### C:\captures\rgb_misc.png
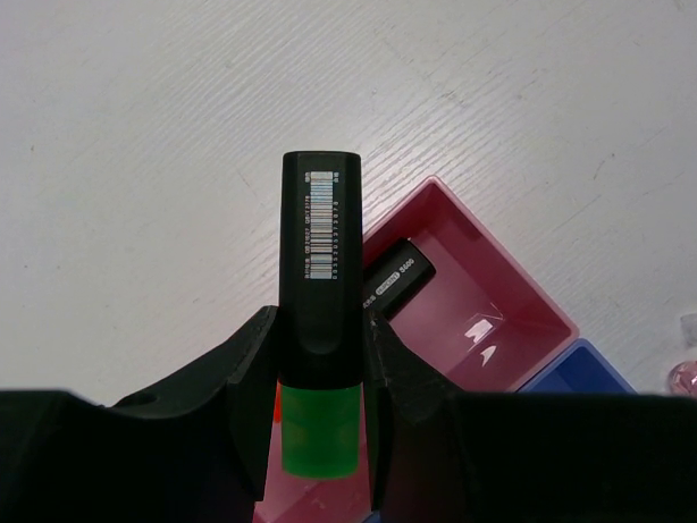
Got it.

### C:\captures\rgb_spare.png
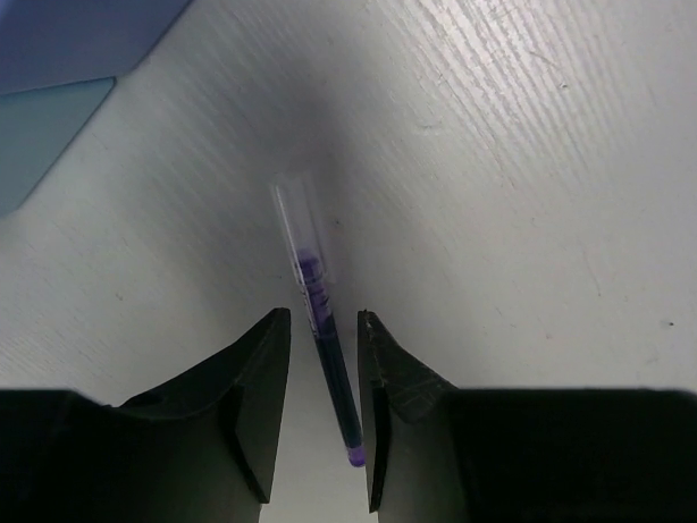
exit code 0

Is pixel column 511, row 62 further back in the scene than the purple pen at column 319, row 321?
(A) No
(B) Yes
(A) No
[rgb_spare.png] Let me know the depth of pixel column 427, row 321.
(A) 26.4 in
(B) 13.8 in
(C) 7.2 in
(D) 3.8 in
(C) 7.2 in
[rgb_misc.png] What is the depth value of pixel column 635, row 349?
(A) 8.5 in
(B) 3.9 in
(A) 8.5 in
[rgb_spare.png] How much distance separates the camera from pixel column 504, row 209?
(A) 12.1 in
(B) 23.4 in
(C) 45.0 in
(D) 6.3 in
(D) 6.3 in
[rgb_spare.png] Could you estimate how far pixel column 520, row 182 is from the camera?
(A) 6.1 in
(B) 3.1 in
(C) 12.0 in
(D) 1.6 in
(A) 6.1 in
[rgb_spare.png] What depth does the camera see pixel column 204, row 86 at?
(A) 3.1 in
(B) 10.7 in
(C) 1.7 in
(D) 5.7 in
(D) 5.7 in
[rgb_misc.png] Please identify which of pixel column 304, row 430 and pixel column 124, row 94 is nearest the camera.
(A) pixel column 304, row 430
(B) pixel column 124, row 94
(A) pixel column 304, row 430
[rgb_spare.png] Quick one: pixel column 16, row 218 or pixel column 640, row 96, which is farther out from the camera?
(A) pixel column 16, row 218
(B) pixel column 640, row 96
(A) pixel column 16, row 218
